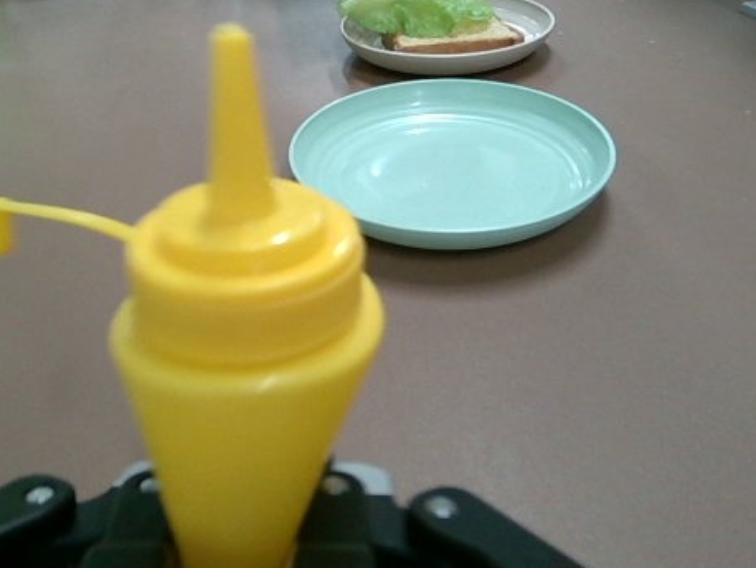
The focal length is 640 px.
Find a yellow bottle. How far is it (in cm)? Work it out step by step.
Location: (248, 327)
Edges: (123, 385), (362, 244)
Span in the image = √((362 − 123)² + (385 − 244)²) = 277 px
Real span ≈ 4.2 cm
Distance = focal length × real span / span in the image = 640 × 4.2 / 277 = 9.7 cm
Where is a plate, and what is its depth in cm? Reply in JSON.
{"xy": [438, 162], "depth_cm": 41.9}
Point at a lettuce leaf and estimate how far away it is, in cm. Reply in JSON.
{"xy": [434, 12], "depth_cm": 58.3}
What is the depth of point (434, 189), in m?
0.392
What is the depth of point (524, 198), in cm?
37.2
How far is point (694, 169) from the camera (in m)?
0.399
